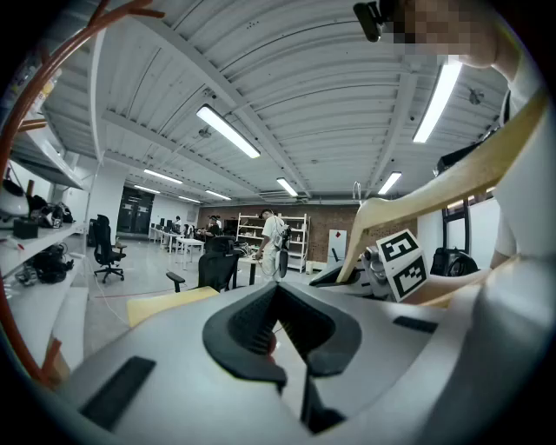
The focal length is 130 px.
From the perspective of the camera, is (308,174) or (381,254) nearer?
(381,254)

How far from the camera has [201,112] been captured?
117.3cm

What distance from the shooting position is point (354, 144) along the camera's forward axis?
2115mm

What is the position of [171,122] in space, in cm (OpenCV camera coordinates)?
(-184.1, -170.6, 158.7)

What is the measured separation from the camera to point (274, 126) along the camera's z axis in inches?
76.49

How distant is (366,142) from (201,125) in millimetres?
2970

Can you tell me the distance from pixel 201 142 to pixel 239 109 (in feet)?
4.545

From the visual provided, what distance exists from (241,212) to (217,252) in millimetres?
3852

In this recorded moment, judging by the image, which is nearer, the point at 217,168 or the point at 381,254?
the point at 381,254

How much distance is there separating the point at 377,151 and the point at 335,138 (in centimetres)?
98.8

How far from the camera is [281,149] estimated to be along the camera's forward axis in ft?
8.150

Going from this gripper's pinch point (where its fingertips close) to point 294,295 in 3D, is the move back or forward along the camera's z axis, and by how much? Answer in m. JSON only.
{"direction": "back", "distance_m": 0.027}

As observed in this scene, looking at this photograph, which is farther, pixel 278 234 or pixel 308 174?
pixel 308 174

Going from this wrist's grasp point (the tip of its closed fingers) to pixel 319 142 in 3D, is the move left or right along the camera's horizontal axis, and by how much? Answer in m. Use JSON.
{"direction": "right", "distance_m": 0.778}

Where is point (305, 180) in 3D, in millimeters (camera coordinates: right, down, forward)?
(850, -1261, 3912)

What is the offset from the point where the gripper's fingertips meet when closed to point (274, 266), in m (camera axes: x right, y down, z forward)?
(-0.052, 0.653, 1.876)

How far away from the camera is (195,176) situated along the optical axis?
145.27 inches

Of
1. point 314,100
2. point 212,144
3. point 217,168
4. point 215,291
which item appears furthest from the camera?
point 217,168

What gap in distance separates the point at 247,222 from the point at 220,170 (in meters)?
2.055

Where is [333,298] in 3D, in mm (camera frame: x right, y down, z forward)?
(36, 50, 74)

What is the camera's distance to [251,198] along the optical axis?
192.04 inches

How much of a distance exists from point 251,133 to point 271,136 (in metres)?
0.356

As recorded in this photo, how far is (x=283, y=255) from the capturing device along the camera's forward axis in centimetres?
196.9

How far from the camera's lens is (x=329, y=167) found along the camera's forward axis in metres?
3.047

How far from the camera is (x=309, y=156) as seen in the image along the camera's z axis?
2.709 m

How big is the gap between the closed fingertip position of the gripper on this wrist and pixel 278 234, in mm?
1960

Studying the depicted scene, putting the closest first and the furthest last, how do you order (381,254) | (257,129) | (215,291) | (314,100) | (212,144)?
(381,254) → (215,291) → (314,100) → (257,129) → (212,144)
